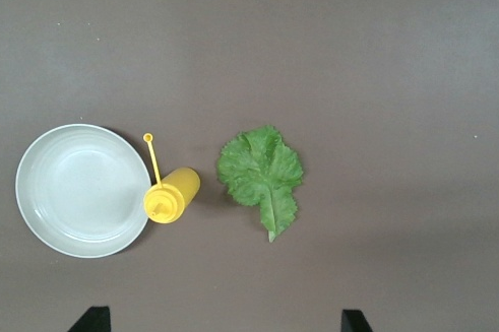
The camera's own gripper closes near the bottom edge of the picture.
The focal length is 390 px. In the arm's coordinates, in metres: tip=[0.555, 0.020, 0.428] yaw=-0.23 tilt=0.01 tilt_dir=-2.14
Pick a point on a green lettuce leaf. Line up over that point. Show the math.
Green lettuce leaf: at (258, 169)
Spot straight below the gripper: (246, 180)
Gap right in the image ≈ 0.018 m
Gap up in the image ≈ 0.016 m
Image right, in the arm's axes = (cos(yaw), sin(yaw)) = (cos(-0.23), sin(-0.23)) = (0.974, -0.228)
Image up, in the arm's axes = (-sin(yaw), cos(yaw)) = (0.228, 0.974)
Move = gap right * image right + gap up * image up = 0.018 * (0.974, -0.228) + 0.016 * (0.228, 0.974) = (0.021, 0.011) m
Target = tip + move = (0.555, 0.020) + (0.021, 0.011) = (0.576, 0.031) m
Distance to move = sqrt(0.021^2 + 0.011^2) = 0.024 m
Lined up before the move (within 0.02 m)? 0.024 >= 0.02, so no
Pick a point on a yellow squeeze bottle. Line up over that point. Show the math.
Yellow squeeze bottle: at (168, 198)
Spot straight below the gripper: (246, 180)
Gap right in the image ≈ -0.085 m
Gap up in the image ≈ 0.001 m
Image right, in the arm's axes = (cos(yaw), sin(yaw)) = (cos(-0.23), sin(-0.23)) = (0.974, -0.228)
Image up, in the arm's axes = (-sin(yaw), cos(yaw)) = (0.228, 0.974)
Move = gap right * image right + gap up * image up = -0.085 * (0.974, -0.228) + 0.001 * (0.228, 0.974) = (-0.083, 0.020) m
Target = tip + move = (0.555, 0.020) + (-0.083, 0.020) = (0.472, 0.040) m
Distance to move = sqrt((-0.083)^2 + 0.020^2) = 0.085 m
Lined up before the move (within 0.02 m)? 0.085 >= 0.02, so no
